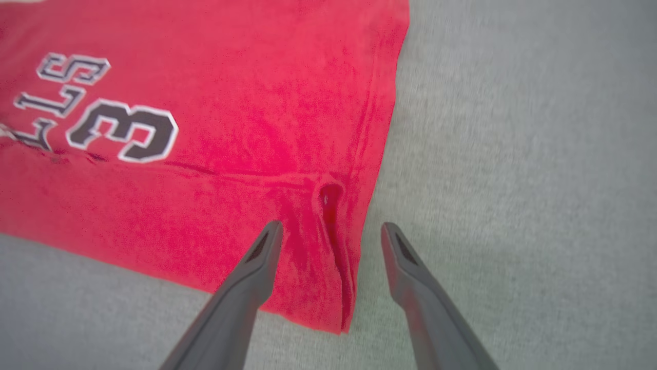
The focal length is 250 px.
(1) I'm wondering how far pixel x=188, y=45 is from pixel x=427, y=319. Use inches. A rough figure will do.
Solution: 9
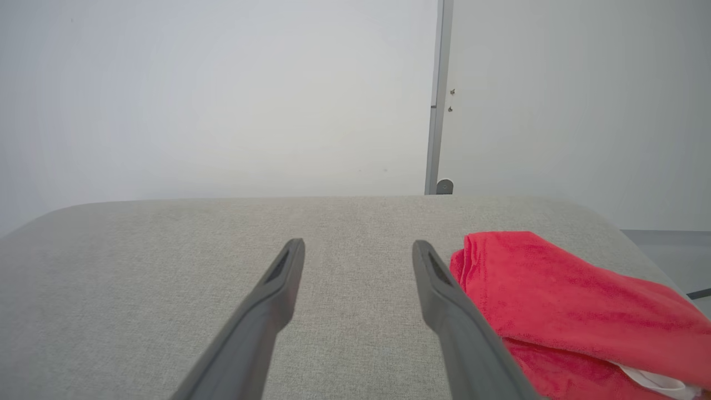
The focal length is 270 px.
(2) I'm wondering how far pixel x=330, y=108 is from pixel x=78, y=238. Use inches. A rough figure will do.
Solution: 20
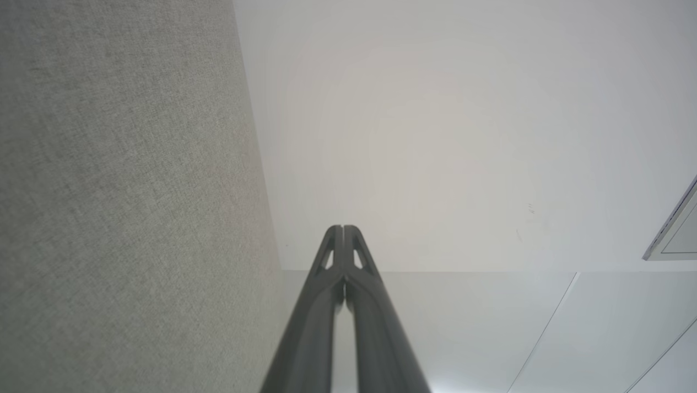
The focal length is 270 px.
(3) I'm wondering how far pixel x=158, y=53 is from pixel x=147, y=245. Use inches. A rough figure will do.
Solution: 5
